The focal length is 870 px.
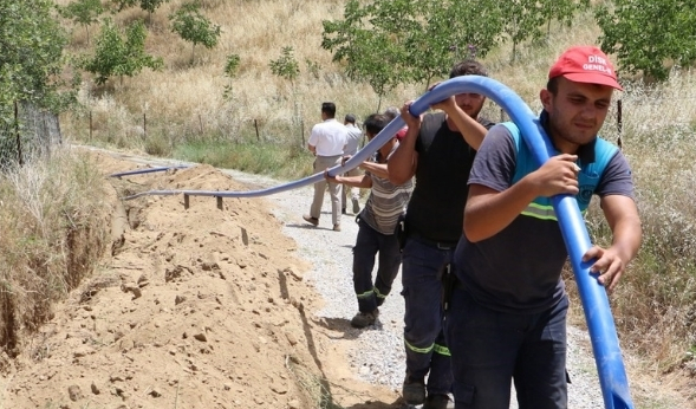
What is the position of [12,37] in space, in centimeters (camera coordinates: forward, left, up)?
(1013, 394, 196)

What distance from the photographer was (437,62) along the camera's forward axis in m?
24.0

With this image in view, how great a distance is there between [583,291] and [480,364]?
0.90m

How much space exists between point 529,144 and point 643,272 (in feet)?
15.8

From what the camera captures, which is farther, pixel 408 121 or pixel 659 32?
pixel 659 32

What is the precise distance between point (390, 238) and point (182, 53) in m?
34.3

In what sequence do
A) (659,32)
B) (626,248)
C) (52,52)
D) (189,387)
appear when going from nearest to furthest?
1. (626,248)
2. (189,387)
3. (52,52)
4. (659,32)

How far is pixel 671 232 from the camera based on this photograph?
7.89 metres

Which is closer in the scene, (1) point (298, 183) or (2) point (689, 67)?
(1) point (298, 183)

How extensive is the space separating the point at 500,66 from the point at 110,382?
24.5 m

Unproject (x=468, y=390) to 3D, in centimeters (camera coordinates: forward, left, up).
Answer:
(378, -52, -81)

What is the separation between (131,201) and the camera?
449 inches

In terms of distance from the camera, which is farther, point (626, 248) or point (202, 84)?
point (202, 84)

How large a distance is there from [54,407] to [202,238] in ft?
12.6

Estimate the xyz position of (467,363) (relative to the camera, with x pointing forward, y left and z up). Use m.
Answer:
(3.76, -0.52, -0.69)

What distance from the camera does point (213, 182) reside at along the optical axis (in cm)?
1185

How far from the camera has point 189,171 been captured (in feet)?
41.8

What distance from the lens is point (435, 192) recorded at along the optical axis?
521cm

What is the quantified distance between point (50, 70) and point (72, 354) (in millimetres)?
10573

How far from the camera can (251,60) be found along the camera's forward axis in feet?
117

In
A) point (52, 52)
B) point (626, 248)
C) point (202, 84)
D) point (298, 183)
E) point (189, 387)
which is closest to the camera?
point (626, 248)

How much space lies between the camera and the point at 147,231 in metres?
9.71

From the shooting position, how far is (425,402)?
5.64 meters
